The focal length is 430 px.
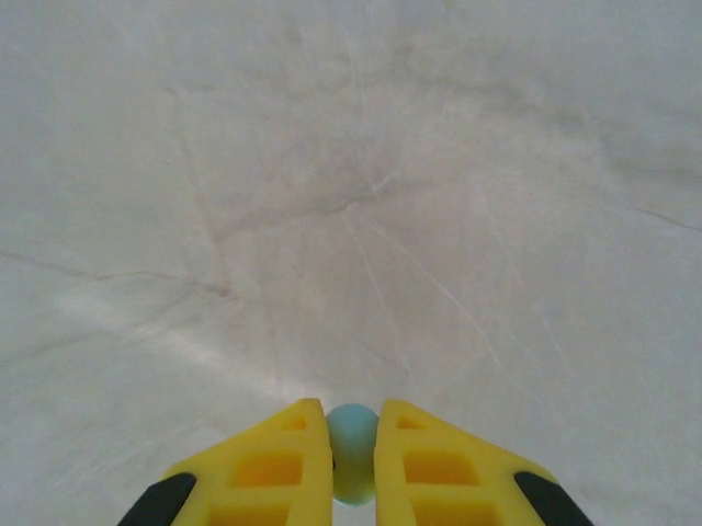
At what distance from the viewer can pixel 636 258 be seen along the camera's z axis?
126mm

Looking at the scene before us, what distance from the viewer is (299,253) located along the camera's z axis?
12.7cm

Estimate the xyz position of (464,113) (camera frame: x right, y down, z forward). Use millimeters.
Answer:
(32, -41, 116)

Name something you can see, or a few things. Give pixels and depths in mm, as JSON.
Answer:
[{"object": "gripped bud", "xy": [353, 438], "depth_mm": 86}]

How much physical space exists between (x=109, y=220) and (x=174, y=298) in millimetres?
29

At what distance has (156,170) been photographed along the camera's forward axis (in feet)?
0.398

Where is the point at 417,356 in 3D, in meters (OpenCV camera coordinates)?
(0.022, 0.029, 0.135)

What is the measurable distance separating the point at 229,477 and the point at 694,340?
14.3 cm

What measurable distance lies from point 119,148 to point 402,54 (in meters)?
0.082

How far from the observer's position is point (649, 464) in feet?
0.472

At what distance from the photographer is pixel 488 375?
0.446ft

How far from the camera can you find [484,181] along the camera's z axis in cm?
12.1

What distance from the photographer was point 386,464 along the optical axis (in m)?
0.065

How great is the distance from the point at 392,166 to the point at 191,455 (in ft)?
0.379

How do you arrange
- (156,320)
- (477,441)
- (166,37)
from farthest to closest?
(156,320) > (166,37) > (477,441)

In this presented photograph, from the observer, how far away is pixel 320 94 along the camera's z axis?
116mm

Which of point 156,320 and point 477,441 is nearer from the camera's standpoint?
point 477,441

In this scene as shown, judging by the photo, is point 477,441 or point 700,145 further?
point 700,145
